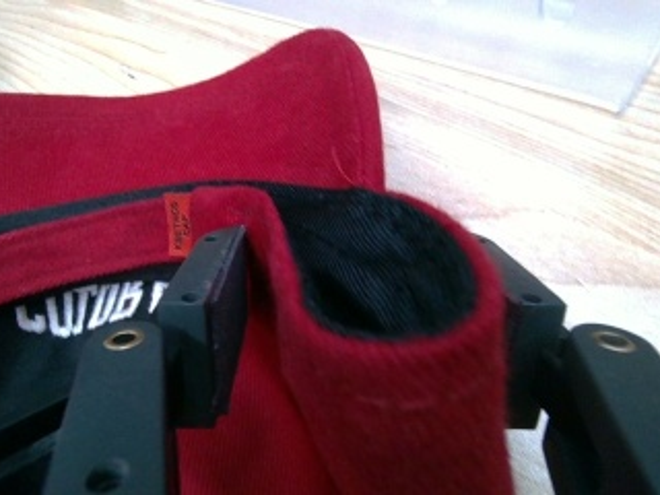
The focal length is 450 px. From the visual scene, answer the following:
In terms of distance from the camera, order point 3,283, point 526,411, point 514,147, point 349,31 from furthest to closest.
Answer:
point 349,31
point 514,147
point 3,283
point 526,411

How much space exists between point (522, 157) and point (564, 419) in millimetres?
101

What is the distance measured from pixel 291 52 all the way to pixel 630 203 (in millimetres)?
123

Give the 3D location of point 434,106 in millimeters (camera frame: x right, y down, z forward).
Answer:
(39, -53, 170)

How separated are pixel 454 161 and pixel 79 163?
137 millimetres

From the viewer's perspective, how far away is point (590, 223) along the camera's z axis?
0.134 metres

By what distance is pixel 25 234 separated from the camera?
0.109m

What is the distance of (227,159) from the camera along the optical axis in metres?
0.157

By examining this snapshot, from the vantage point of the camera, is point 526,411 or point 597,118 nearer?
point 526,411

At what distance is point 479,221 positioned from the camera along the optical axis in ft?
0.462

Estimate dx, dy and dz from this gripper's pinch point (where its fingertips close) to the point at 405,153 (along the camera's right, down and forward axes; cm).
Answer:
(2.4, -4.0, 4.7)

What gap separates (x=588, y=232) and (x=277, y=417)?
10.2 cm

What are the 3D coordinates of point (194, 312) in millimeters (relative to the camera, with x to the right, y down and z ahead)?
(-22, 10, 70)

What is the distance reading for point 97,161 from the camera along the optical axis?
0.164m

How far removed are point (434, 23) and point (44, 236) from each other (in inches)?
6.32

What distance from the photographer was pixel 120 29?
24.3 centimetres

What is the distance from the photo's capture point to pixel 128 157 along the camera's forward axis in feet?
0.544

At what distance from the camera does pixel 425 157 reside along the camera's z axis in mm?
157

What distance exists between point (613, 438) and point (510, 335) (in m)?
0.023

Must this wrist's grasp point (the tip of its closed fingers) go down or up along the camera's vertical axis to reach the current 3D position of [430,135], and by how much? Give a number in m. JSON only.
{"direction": "up", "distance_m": 0.047}

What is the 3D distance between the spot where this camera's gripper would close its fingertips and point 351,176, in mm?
26

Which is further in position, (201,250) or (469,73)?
(469,73)

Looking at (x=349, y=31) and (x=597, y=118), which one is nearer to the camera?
(x=597, y=118)

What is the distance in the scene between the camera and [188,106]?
17.9cm

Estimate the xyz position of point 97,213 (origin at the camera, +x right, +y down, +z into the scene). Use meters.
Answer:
(-0.062, -0.009, 0.116)

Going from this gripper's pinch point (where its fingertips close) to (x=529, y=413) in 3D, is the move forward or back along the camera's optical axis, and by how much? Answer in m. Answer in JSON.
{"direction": "back", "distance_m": 0.032}

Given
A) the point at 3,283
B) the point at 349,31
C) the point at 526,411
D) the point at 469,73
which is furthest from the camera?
the point at 349,31
